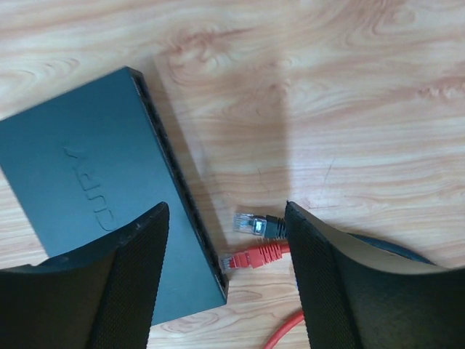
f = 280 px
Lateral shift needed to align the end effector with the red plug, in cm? 2.0 centimetres right
